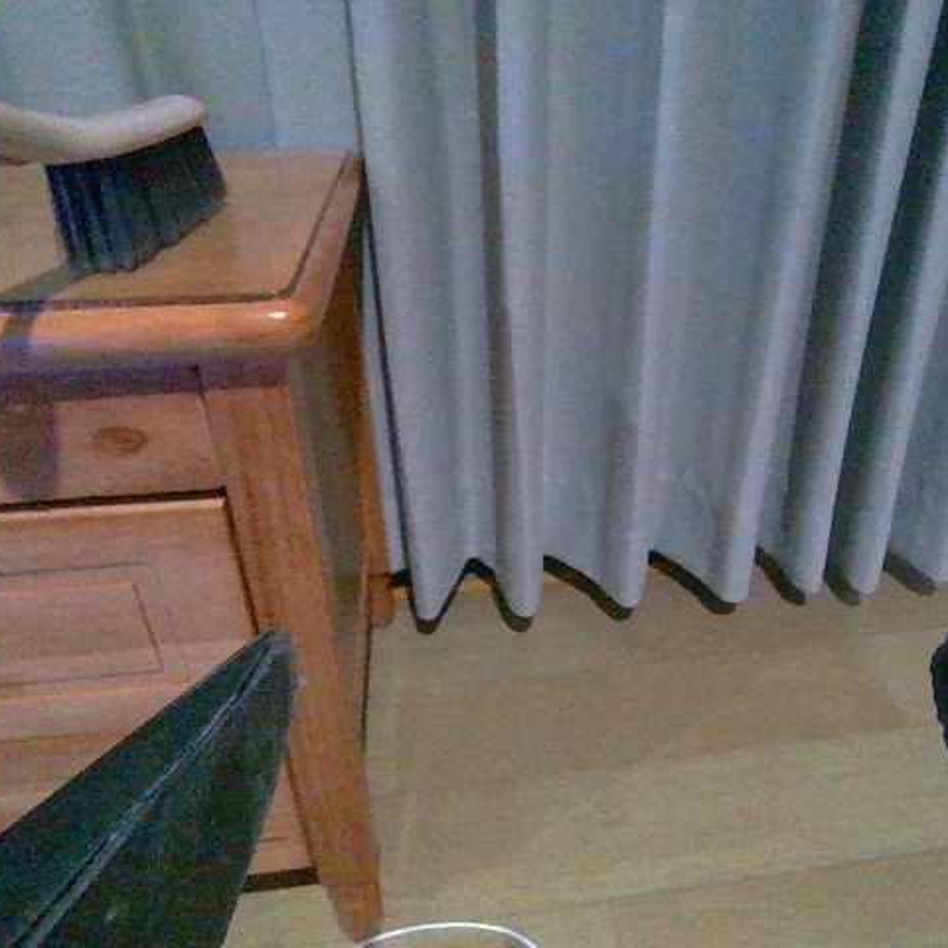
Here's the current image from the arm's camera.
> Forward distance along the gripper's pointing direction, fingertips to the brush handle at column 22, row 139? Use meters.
0.274 m
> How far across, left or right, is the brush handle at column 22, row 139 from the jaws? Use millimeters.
224 mm left
